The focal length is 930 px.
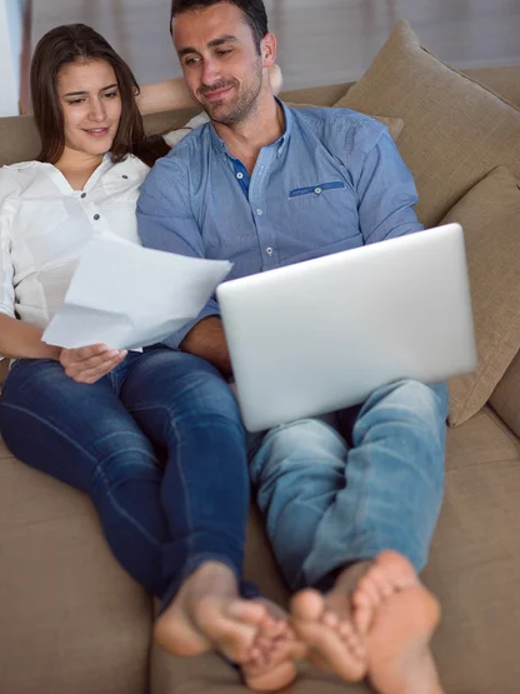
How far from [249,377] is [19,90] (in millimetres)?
2988

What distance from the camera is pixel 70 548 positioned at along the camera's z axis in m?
1.43

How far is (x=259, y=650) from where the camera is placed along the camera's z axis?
1.09 m

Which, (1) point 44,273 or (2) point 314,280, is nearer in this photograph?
(2) point 314,280

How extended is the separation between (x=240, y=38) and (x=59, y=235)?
1.80 feet

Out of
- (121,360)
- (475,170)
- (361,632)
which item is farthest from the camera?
(475,170)

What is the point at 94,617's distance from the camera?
1.32 meters

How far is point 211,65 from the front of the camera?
187 cm

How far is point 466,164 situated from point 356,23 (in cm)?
346

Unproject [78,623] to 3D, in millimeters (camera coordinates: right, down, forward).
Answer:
(-258, 392, 1313)

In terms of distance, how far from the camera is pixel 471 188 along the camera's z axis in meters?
1.95

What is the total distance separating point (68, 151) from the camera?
6.57ft

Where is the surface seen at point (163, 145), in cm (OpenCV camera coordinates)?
(-22, -46, 210)

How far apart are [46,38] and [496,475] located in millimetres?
1255

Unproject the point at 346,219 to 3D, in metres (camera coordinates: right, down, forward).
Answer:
(0.18, -0.26, 1.87)

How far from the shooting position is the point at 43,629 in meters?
1.30

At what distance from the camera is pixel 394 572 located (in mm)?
1122

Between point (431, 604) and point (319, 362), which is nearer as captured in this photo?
point (431, 604)

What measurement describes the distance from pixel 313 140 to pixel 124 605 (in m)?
1.03

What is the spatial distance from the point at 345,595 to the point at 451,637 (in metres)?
0.20

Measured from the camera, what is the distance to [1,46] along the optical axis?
3402 mm

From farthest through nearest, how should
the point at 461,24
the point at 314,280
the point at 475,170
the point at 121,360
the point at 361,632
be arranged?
the point at 461,24 → the point at 475,170 → the point at 121,360 → the point at 314,280 → the point at 361,632

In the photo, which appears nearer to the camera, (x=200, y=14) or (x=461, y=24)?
(x=200, y=14)
